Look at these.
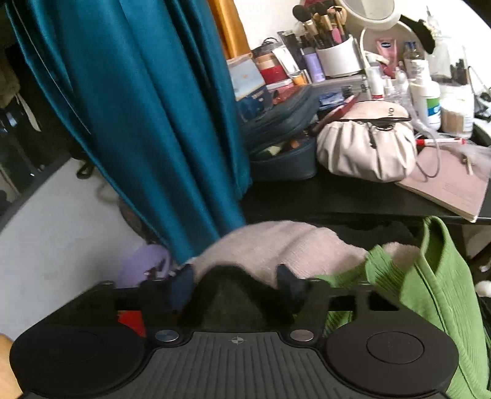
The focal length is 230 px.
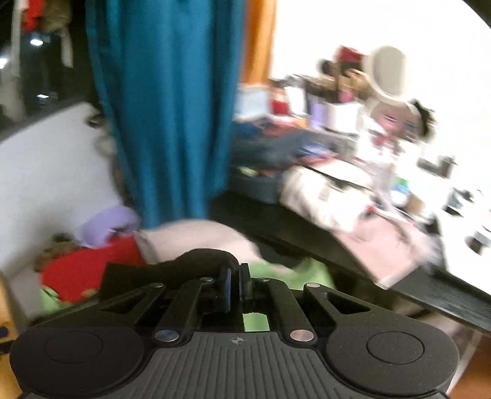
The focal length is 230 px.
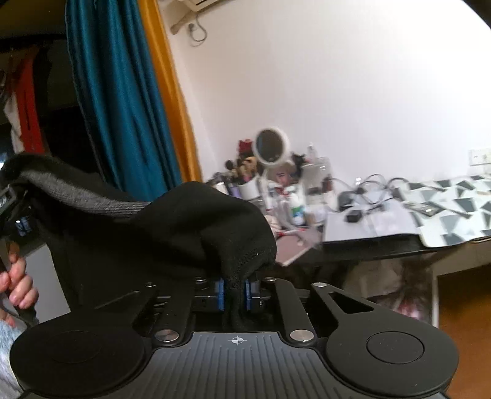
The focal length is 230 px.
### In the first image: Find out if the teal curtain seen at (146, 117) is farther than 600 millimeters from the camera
no

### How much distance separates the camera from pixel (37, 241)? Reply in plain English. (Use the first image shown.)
Looks like 1188 millimeters.

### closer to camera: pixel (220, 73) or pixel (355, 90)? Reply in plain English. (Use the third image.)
Pixel (355, 90), I think.

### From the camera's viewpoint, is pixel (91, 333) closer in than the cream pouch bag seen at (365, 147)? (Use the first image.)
yes

